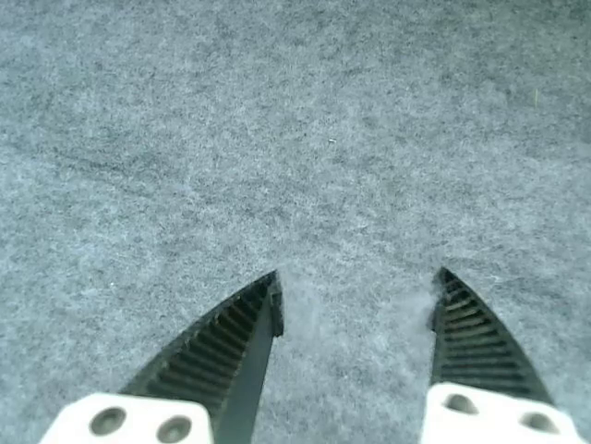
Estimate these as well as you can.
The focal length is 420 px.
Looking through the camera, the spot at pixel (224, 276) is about 170 mm away.
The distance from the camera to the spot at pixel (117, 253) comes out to 171 mm.
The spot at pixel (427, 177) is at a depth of 186 mm.
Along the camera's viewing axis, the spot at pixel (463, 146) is 191 mm out.
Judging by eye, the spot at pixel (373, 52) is 205 mm from the camera.
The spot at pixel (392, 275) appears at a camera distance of 172 mm.
